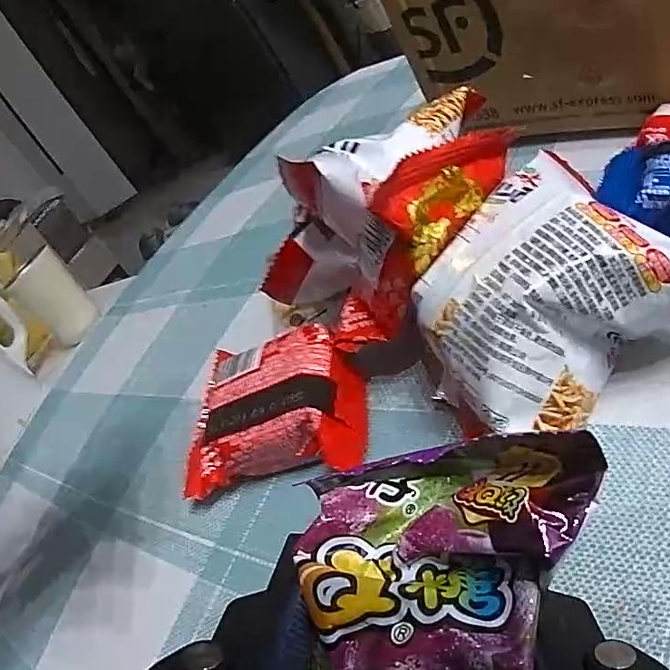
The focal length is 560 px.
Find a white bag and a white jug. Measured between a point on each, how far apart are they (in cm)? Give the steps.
White bag: at (543, 296), depth ≈ 12.3 cm
White jug: at (44, 296), depth ≈ 60.6 cm
Difference across the image ≈ 52.2 cm
Depth difference = 60.6 − 12.3 = 48.3 cm
Straight-line distance = √(difference across the image² + depth difference²) = √(52.2² + 48.3²) = 71.1 cm
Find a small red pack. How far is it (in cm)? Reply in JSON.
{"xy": [270, 424], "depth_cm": 17.3}
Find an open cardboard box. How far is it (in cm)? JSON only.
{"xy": [597, 33], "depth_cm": 19.3}
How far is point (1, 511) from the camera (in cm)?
29.3
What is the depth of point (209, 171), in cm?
231.3
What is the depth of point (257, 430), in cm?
17.5
